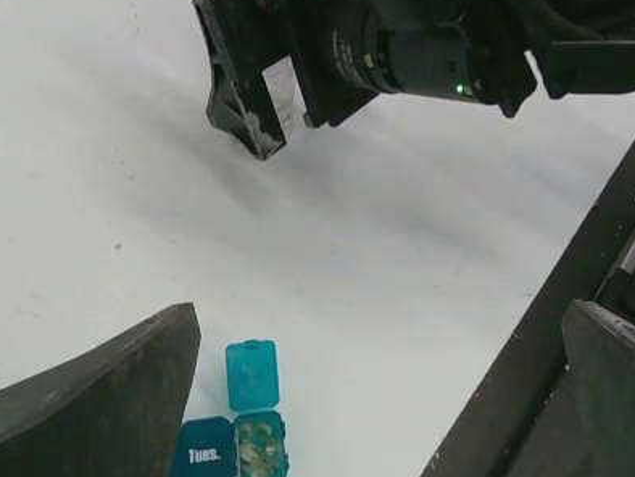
How far away from the viewer does the point at (x=361, y=302) sit?
A. 431 mm
B. 289 mm
C. 643 mm
D. 960 mm
=> A.
In terms of depth, which comes first from the camera: the point at (x=355, y=161) or the point at (x=482, y=329)?
A. the point at (x=355, y=161)
B. the point at (x=482, y=329)
=> B.
Tell me the distance between the camera and the point at (x=518, y=242).
A. 466 mm
B. 286 mm
=> A.
So how far away from us is the point at (x=211, y=321) in this picture?
A. 694 mm
B. 417 mm
C. 250 mm
=> B.
Need depth of the point at (x=203, y=416) from the camera.
A. 384 mm
B. 698 mm
=> A.
Tell me the distance from the viewpoint to the point at (x=120, y=82).
A. 514 mm
B. 166 mm
C. 293 mm
D. 95 mm
=> A.
